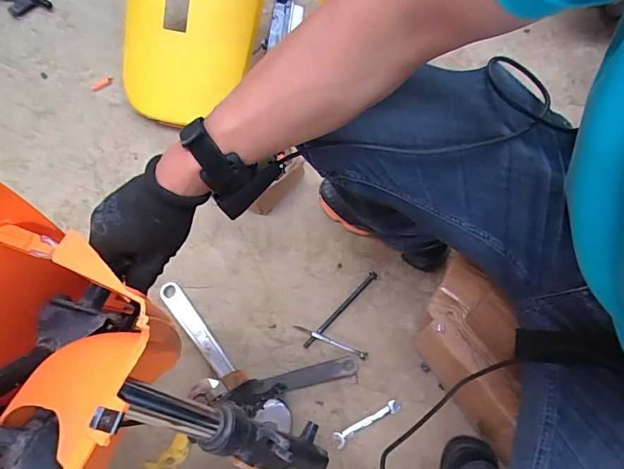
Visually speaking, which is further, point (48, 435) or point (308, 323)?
point (308, 323)

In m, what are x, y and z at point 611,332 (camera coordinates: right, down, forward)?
(0.258, 0.084, 0.346)

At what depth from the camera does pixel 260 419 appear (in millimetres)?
672

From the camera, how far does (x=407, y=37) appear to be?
0.992ft

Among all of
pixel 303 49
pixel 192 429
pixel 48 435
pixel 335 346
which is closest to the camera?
pixel 48 435

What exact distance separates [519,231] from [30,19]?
48.45 inches

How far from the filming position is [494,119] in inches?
14.73

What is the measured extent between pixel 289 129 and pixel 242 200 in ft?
0.316

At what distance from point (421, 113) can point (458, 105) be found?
3.5 centimetres

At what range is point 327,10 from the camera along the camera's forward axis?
0.297 m

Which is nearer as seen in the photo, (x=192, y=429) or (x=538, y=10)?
(x=538, y=10)

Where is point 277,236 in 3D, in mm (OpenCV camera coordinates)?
(-69, 5, 804)

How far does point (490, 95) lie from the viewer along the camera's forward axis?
38.2 cm

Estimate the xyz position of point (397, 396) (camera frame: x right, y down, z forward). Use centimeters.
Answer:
(14.8, 28.3, 70.0)

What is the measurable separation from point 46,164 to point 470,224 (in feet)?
2.895

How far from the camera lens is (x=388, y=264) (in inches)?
30.38

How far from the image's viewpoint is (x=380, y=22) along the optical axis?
297 millimetres

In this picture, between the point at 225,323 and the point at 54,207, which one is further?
the point at 54,207

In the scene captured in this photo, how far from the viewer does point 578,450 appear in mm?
328

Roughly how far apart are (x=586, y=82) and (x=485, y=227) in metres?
0.693

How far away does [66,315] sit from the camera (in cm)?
32.8

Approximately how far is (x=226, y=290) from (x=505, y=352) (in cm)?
49.0

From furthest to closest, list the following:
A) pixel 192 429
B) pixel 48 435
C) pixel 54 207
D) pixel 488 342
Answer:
pixel 54 207
pixel 488 342
pixel 192 429
pixel 48 435
